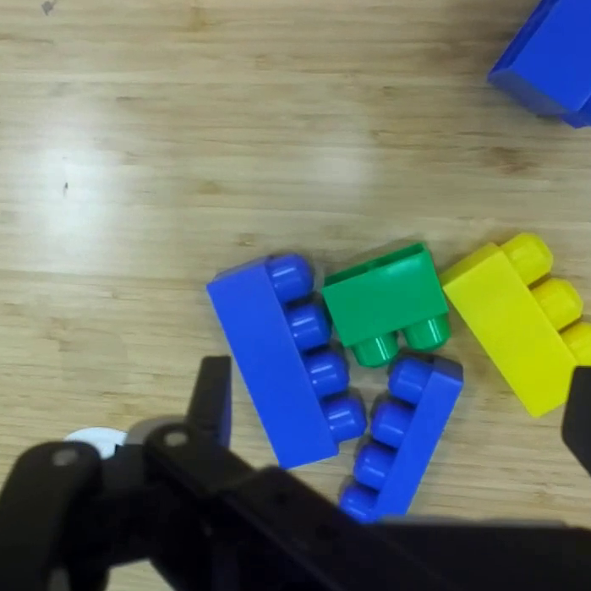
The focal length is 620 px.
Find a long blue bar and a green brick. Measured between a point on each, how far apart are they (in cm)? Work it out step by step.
Long blue bar: at (275, 363), depth ≈ 35.7 cm
Green brick: at (388, 297), depth ≈ 34.4 cm
Difference in the image plane ≈ 7.4 cm
Depth difference = 35.7 - 34.4 = 1.3 cm
Distance = √(difference in the image plane² + depth difference²) = √(7.4² + 1.3²) = 7.5 cm
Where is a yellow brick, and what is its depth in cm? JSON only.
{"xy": [516, 329], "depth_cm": 34.0}
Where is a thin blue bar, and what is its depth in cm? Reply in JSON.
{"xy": [418, 440], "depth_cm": 36.0}
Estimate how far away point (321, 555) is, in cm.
7.9
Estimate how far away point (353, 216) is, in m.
0.372
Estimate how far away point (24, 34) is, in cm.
36.9
